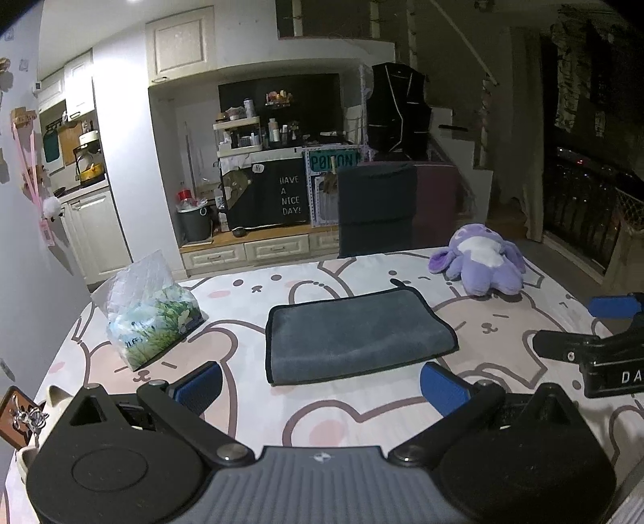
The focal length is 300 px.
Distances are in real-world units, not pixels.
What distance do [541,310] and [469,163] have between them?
2.055 m

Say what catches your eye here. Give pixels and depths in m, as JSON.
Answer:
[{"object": "tissue pack", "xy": [151, 323], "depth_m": 0.453}, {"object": "purple plush toy", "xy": [481, 260], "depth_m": 0.569}, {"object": "black hem", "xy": [356, 337], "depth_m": 0.486}, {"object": "pink rabbit-print cloth", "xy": [322, 419], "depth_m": 0.374}, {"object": "dark chair", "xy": [376, 210], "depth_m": 1.315}]

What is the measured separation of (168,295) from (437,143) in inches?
86.16

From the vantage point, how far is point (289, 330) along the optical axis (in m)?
0.513

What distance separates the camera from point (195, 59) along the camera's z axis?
4.463 feet

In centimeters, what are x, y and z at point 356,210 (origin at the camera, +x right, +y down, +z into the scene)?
(15.5, -37.2, 129.1)

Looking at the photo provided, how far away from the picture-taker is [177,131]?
197.4 cm

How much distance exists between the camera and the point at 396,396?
0.396m

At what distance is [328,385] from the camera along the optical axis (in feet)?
1.385

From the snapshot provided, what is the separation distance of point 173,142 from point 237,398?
227.7 cm

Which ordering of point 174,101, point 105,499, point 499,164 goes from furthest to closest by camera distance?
point 499,164 → point 174,101 → point 105,499

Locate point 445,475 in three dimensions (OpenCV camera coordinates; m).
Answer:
(0.025, 0.036, 0.048)

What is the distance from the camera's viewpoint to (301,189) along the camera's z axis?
83.03 inches

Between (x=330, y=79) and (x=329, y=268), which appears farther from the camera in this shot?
(x=330, y=79)

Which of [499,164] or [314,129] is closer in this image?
[314,129]

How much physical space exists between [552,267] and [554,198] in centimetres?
83.1

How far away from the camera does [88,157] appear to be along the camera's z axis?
1720 mm

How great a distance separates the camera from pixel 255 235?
7.234 ft
